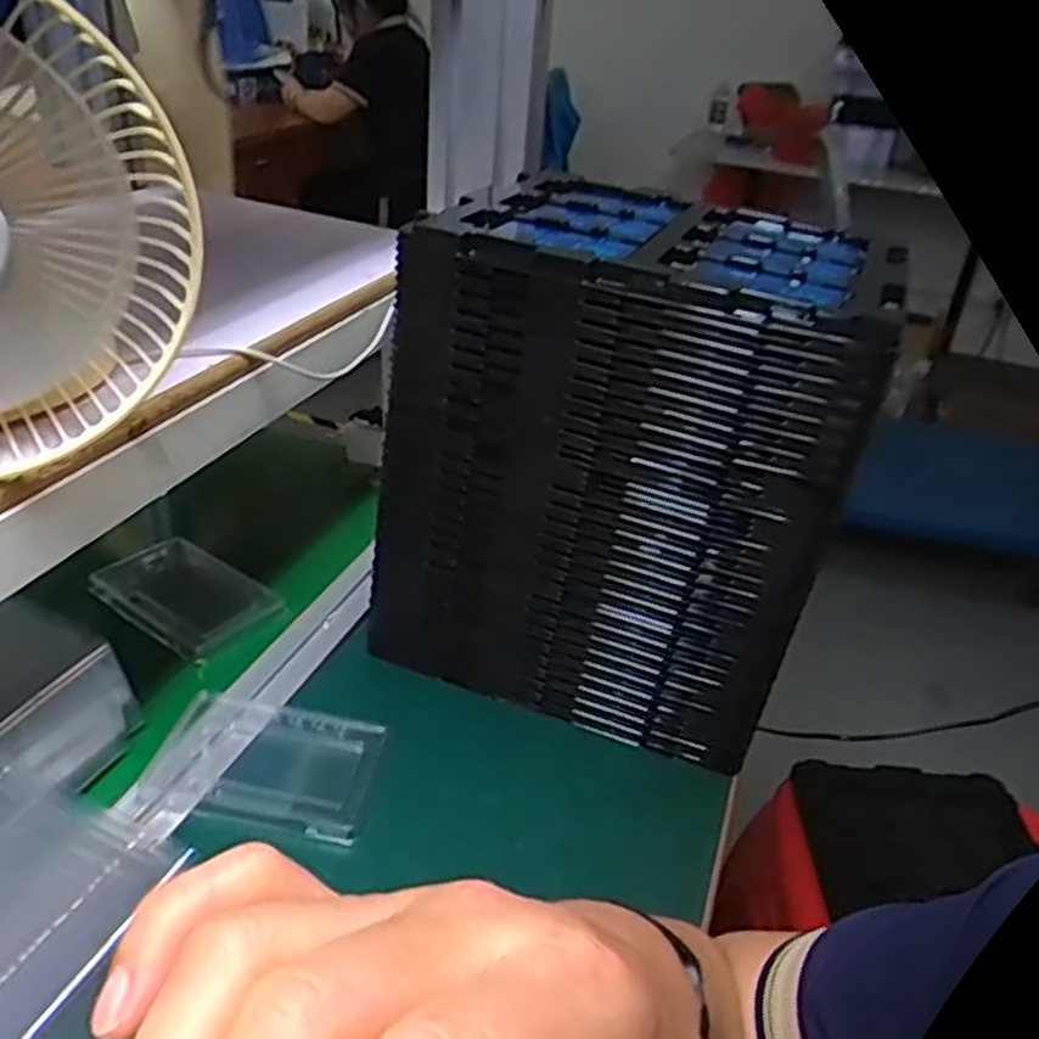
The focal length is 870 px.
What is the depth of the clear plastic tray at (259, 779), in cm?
54.6
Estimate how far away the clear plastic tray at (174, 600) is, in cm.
66.5
